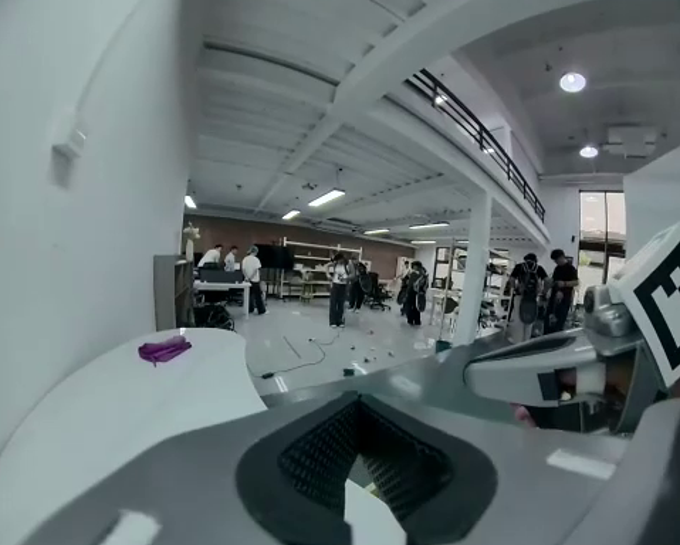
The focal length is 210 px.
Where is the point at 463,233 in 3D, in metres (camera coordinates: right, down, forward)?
(3.237, -1.079, 5.118)

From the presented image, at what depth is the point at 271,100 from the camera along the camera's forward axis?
1.82 metres

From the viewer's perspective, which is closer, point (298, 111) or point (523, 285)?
point (298, 111)

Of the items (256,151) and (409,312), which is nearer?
(256,151)

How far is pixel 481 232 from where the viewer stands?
283.5cm

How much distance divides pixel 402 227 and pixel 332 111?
4011mm

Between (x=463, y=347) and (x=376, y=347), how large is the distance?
142.2cm

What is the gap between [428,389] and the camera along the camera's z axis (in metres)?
1.82

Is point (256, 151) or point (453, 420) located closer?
point (453, 420)

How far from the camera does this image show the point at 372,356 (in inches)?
118.03

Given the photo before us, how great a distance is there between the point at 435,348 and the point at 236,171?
467.7 cm

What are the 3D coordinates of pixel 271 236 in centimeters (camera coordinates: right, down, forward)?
(-182.6, -98.2, 564.2)

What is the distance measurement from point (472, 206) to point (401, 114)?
193.8 centimetres

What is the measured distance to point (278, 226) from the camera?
18.659 ft

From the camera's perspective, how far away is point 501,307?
13.661ft

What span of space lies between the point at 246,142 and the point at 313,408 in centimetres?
337.9

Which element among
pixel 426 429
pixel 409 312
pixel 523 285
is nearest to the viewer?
pixel 426 429

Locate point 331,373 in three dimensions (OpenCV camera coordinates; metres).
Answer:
(-0.116, 1.242, 2.450)

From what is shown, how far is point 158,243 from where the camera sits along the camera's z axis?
1247 mm

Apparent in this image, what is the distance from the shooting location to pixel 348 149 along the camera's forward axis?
2760 millimetres

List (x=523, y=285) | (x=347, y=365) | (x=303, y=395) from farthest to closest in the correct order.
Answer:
1. (x=523, y=285)
2. (x=347, y=365)
3. (x=303, y=395)

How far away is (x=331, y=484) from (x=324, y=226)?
613.6cm

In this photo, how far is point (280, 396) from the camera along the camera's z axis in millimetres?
1571
